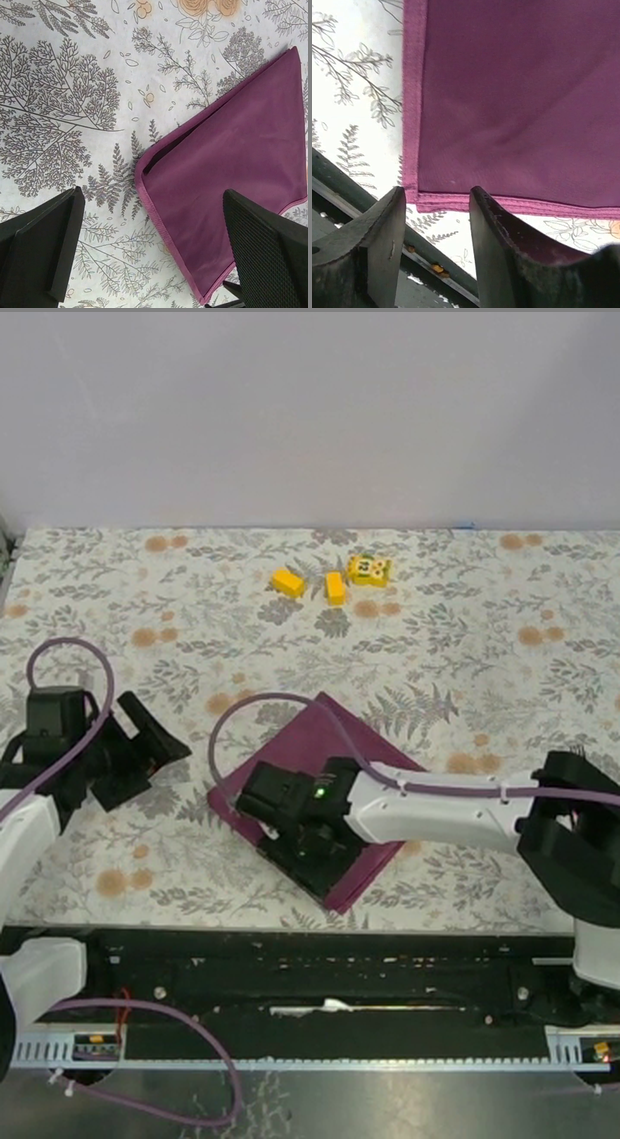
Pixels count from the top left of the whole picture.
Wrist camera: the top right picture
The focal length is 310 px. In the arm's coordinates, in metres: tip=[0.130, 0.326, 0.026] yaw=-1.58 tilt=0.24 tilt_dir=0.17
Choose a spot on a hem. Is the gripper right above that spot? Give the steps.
Hem: at (563, 209)
Going straight down, the gripper lands at: (438, 167)
Error right in the image ≈ 0.072 m
Error up in the image ≈ -0.034 m
Image right, in the arm's axes = (cos(yaw), sin(yaw)) = (cos(-1.58), sin(-1.58)) = (-0.009, -1.000)
Image up, in the arm's axes = (-sin(yaw), cos(yaw)) = (1.000, -0.009)
Move = error right × image right + error up × image up = 0.072 × (-0.009, -1.000) + (-0.034) × (1.000, -0.009) = (-0.035, -0.072) m
Goal = tip + move = (0.130, 0.326) + (-0.035, -0.072) = (0.095, 0.254) m
Distance to move = √((-0.035)² + (-0.072)²) = 0.080 m
Lined up (within 0.02 m)? 0.080 ≥ 0.02, so no
